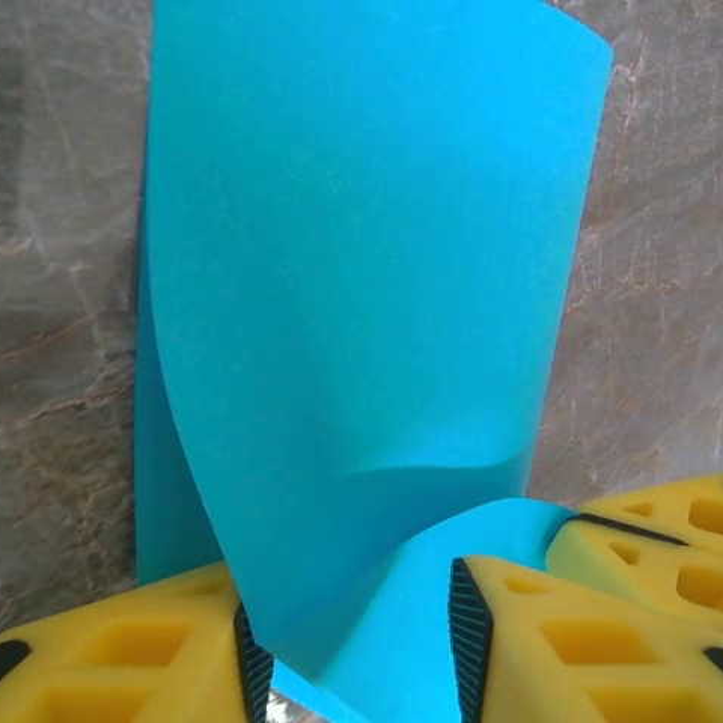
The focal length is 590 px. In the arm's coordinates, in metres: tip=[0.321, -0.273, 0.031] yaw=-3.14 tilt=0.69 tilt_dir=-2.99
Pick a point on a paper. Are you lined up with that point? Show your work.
Paper: at (363, 302)
Where the gripper would land if lowered straight down: (325, 550)
Error right in the picture ≈ 0.014 m
Error up in the picture ≈ 0.040 m
Picture right, in the arm's axes = (cos(yaw), sin(yaw)) = (cos(-3.14), sin(-3.14)) = (-1.000, -0.002)
Picture up, in the arm's axes = (-sin(yaw), cos(yaw)) = (0.002, -1.000)
Move = error right · picture right + error up · picture up = 0.014 · (-1.000, -0.002) + 0.040 · (0.002, -1.000) = (-0.014, -0.040) m
Target = tip + move = (0.321, -0.273) + (-0.014, -0.040) = (0.307, -0.313) m
Length of the move = √((-0.014)² + (-0.040)²) = 0.042 m
Lined up (within 0.02 m)? 0.042 ≥ 0.02, so no
